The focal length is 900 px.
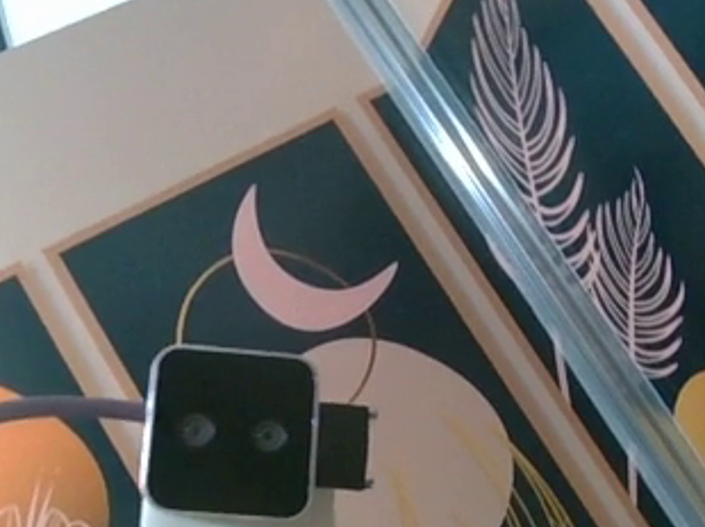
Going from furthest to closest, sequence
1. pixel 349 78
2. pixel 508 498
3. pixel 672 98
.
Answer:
1. pixel 349 78
2. pixel 508 498
3. pixel 672 98

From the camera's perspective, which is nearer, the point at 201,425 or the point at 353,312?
the point at 201,425

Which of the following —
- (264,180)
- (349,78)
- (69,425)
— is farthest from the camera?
(349,78)

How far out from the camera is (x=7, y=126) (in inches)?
33.42

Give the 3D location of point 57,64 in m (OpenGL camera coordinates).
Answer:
(-0.287, 0.192, -0.881)

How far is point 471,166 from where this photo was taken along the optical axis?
92.2 cm

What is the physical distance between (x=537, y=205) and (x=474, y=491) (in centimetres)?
28.2

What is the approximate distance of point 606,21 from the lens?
0.717 meters

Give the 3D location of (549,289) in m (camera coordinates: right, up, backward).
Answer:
(0.190, -0.027, -0.895)

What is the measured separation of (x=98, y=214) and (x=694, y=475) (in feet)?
2.013

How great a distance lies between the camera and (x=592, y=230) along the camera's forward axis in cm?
83.9

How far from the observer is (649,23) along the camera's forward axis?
681 millimetres

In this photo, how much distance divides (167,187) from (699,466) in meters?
0.569

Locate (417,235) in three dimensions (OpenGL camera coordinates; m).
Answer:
(0.063, 0.026, -0.909)

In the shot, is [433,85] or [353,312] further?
[433,85]

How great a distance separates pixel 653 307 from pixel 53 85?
1.960 ft

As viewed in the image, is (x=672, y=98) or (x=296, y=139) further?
(x=296, y=139)

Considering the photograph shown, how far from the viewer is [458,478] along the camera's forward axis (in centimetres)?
83.3

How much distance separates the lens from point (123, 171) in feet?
2.826

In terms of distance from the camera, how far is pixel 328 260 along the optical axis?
2.885 ft

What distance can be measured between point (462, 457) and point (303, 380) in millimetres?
642

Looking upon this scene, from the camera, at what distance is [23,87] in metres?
0.866

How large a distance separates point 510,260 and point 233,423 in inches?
28.18
